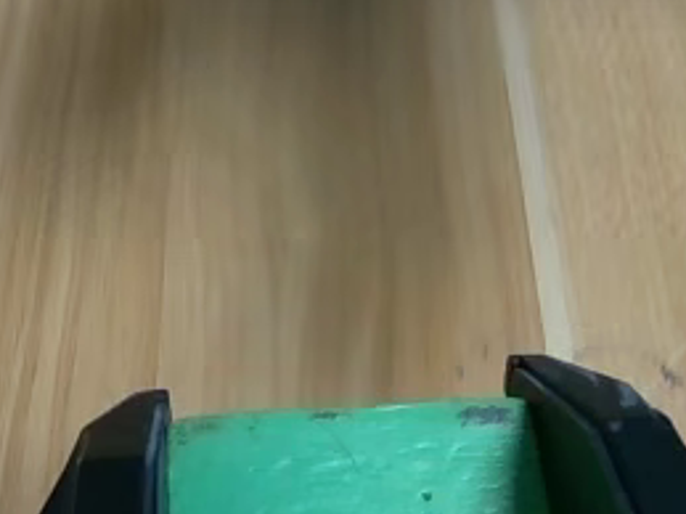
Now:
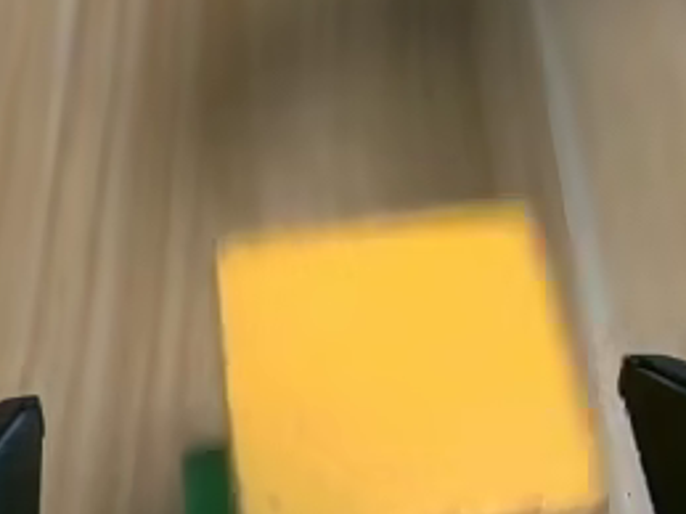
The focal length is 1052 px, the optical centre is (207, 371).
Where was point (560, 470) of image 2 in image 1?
moved
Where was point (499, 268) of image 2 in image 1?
moved
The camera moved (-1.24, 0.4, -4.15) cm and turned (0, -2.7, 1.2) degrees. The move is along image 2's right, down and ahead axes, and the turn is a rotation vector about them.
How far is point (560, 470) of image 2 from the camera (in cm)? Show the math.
Match in image 1: it moved, so can't triangulate
Depth ~ 12.0 cm
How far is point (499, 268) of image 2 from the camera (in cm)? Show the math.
Match in image 1: it moved, so can't triangulate
Depth ~ 13.3 cm
